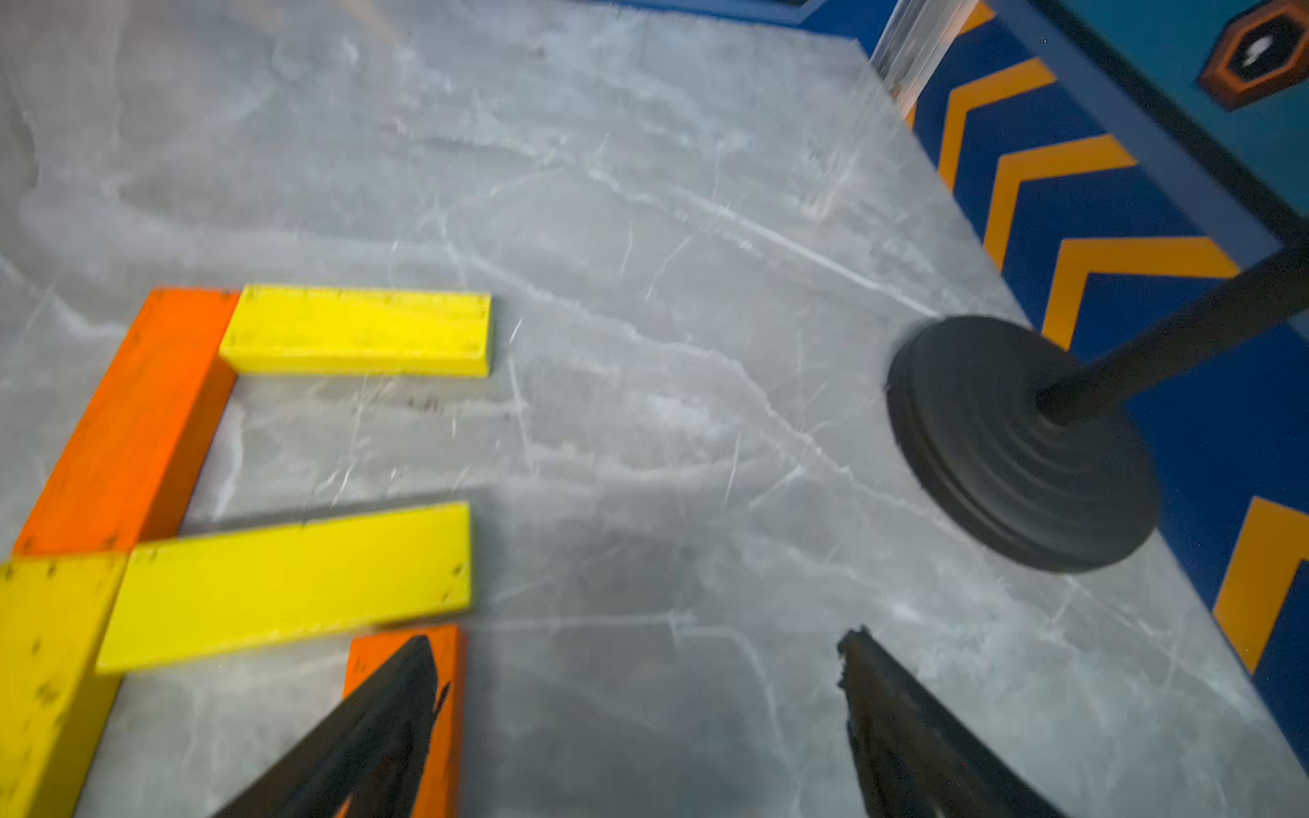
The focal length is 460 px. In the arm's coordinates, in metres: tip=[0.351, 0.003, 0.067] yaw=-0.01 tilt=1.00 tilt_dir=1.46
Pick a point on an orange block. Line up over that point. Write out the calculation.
Orange block: at (116, 495)
Spot straight below the gripper: (613, 669)
Error right in the image ≈ -0.148 m
Error up in the image ≈ 0.040 m
Image right, in the arm's axes = (cos(yaw), sin(yaw)) = (cos(-0.01), sin(-0.01)) = (1.000, -0.010)
Image up, in the arm's axes = (-sin(yaw), cos(yaw)) = (0.010, 1.000)
Move = error right × image right + error up × image up = -0.148 × (1.000, -0.010) + 0.040 × (0.010, 1.000) = (-0.148, 0.041) m
Goal = tip + move = (0.351, 0.003) + (-0.148, 0.041) = (0.203, 0.044) m
Length of the move = √((-0.148)² + 0.041²) = 0.154 m
Lined up to begin with (within 0.02 m)? 0.154 ≥ 0.02, so no
